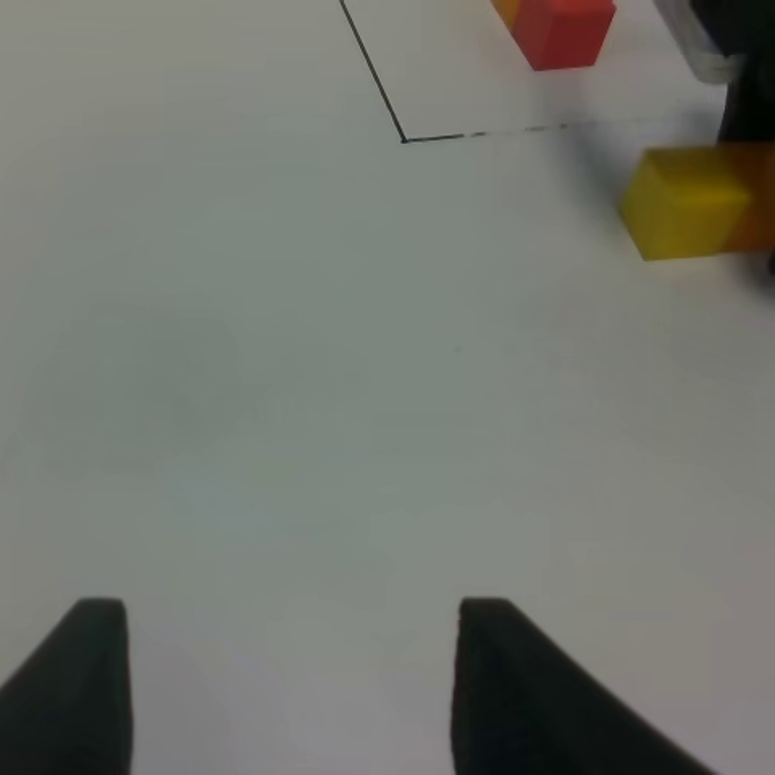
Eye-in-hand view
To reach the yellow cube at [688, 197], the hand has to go right.
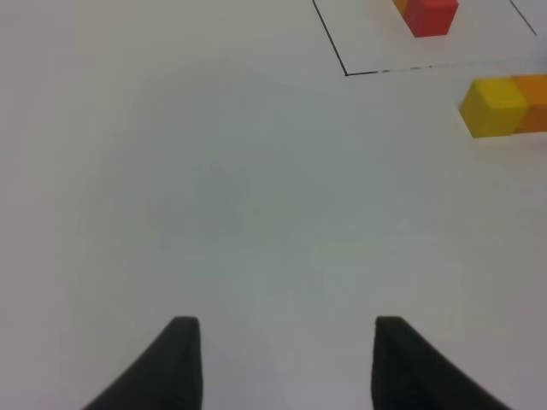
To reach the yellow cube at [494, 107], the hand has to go right.
